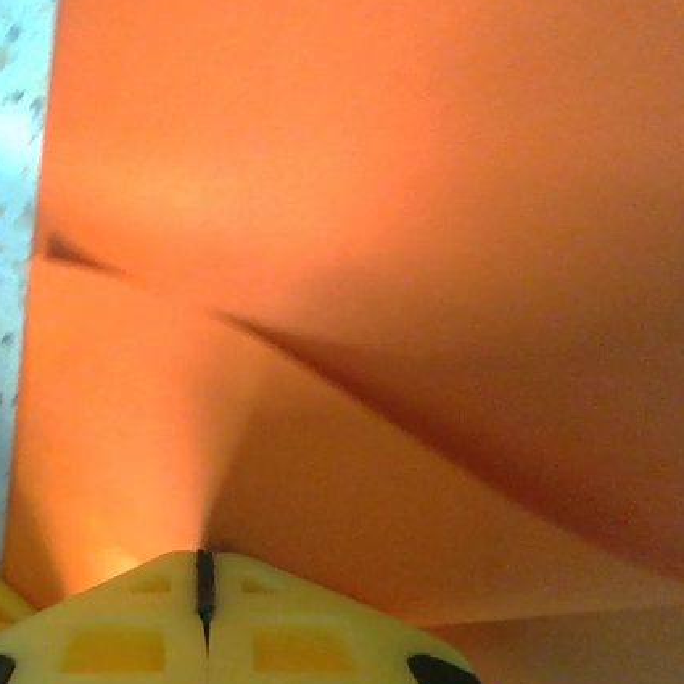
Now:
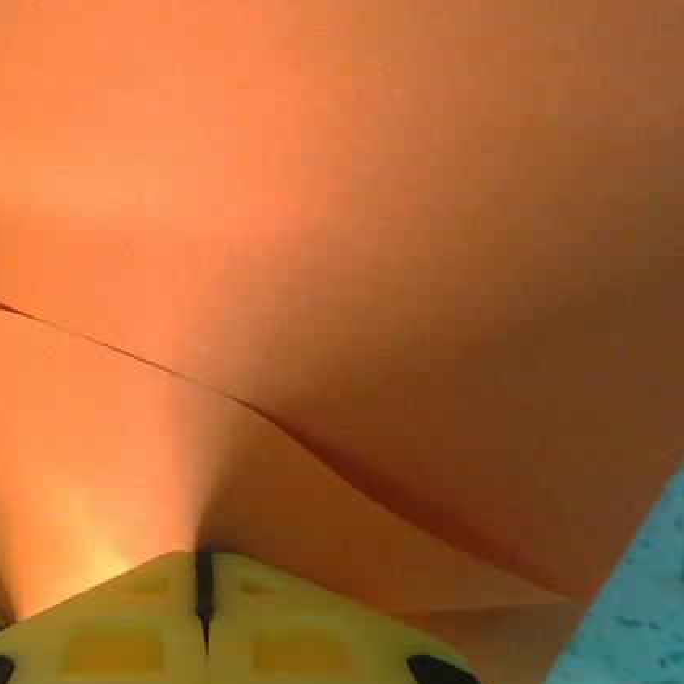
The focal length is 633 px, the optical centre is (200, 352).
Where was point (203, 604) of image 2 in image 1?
on the gripper
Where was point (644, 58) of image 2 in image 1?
out of view
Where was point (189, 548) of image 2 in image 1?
moved
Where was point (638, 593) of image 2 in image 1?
out of view
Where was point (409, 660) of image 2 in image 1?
on the gripper
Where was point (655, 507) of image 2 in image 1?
out of view
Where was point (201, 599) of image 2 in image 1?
on the gripper
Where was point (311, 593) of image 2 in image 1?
on the gripper
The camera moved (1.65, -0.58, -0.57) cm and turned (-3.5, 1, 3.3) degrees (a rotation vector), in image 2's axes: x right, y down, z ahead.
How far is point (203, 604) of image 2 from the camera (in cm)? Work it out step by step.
Match in image 1: it moves with the camera, so can't triangulate
Estimated depth ≈ 7.3 cm
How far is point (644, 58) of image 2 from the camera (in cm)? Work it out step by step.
Match in image 1: out of view, so can't triangulate
Estimated depth ≈ 5.1 cm
